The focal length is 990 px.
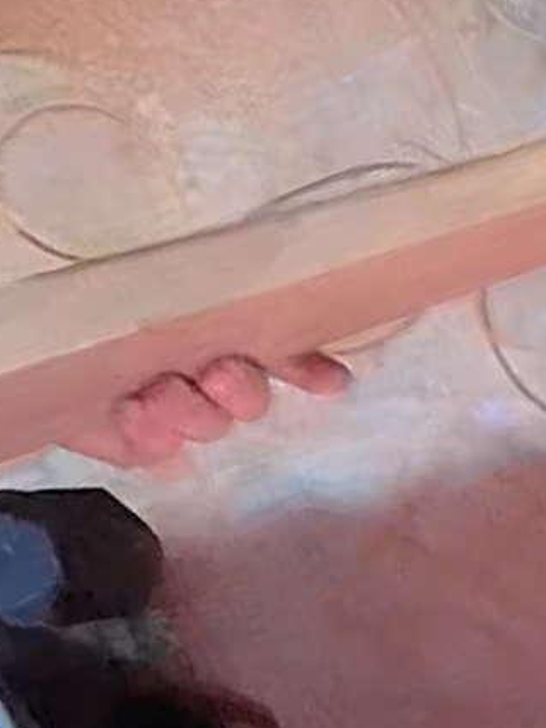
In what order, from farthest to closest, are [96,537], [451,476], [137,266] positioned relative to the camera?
[451,476]
[96,537]
[137,266]

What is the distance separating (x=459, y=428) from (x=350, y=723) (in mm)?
424

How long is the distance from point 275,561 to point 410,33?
2.805ft

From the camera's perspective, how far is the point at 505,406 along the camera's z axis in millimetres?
1386

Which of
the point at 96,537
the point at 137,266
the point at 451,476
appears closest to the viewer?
the point at 137,266

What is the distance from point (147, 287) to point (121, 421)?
0.08 m

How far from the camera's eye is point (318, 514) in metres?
1.38

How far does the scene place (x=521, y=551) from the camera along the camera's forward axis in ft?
4.39

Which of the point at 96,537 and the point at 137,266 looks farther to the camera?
the point at 96,537

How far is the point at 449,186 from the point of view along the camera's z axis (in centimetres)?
42.4

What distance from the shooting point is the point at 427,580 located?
135.4 centimetres

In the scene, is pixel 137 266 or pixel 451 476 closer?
pixel 137 266

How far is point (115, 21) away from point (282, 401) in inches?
26.00

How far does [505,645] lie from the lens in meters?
1.32

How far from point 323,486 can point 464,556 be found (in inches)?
8.58

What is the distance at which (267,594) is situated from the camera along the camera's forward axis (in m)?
1.36

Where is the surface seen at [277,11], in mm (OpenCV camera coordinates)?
(9, -568, 1587)

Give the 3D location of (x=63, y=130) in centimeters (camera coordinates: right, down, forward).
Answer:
(-31.2, -35.4, 152.8)

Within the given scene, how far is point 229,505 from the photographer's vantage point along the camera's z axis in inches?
54.54

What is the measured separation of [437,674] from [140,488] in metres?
0.48

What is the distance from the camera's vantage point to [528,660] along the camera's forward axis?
131.0 cm

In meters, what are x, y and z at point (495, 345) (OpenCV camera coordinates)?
(0.320, -0.027, 1.391)
